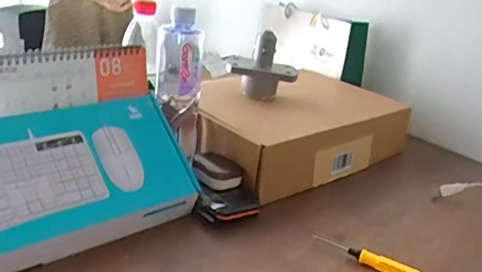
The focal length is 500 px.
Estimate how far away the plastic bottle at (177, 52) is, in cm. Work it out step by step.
Endpoints: (184, 6), (177, 99)
True size ≈ 12.7 cm
Apparent size = √((184 - 177)² + (99 - 6)²) = 93 px
Depth = focal length × true size / apparent size = 500 × 12.7 / 93 = 68.3 cm
